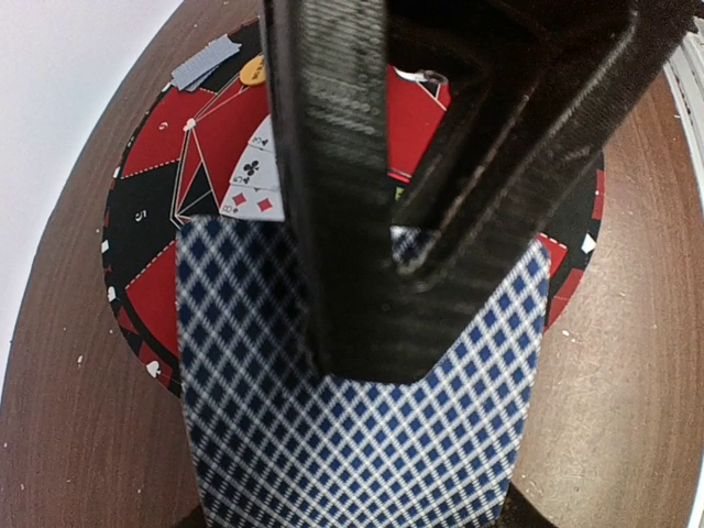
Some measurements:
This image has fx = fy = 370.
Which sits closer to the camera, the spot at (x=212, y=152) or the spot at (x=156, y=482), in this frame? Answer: The spot at (x=156, y=482).
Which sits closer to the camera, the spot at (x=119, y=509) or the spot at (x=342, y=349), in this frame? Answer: The spot at (x=342, y=349).
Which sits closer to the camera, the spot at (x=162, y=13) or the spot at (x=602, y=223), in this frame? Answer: The spot at (x=602, y=223).
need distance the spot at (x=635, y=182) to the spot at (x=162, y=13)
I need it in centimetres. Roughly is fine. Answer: 72 cm.
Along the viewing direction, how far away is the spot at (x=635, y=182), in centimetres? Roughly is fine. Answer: 23 cm.
